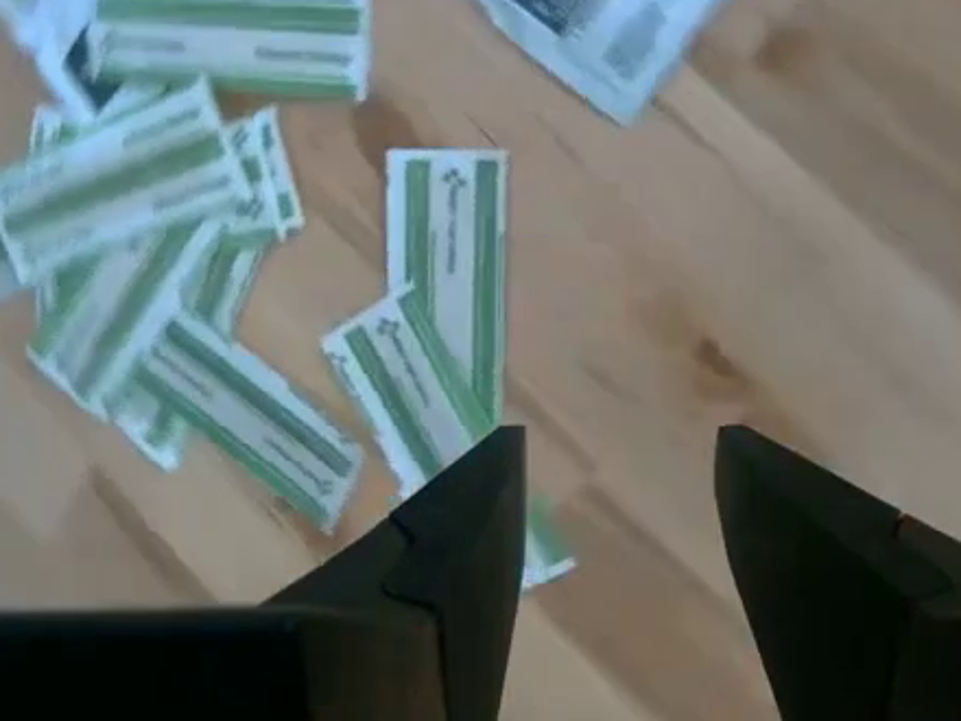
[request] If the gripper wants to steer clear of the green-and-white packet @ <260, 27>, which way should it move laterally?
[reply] right
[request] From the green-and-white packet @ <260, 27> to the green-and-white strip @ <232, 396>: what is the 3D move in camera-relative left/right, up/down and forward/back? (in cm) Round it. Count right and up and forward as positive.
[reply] -2, -11, 2
